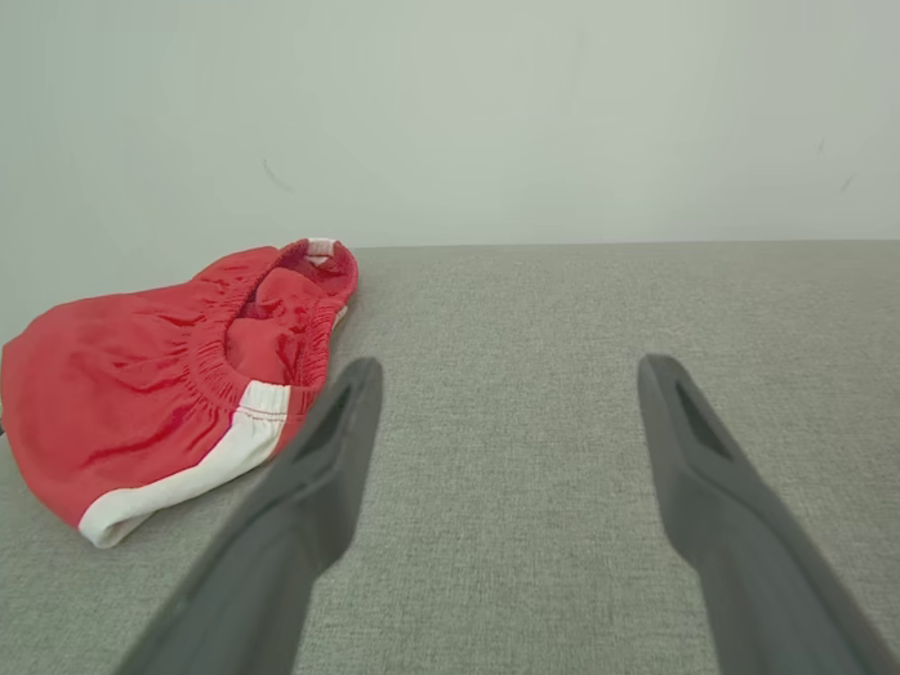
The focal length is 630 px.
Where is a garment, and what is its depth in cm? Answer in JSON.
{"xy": [160, 380], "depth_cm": 31.6}
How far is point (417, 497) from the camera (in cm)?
26.2
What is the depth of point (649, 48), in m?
0.574
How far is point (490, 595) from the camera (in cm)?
22.4
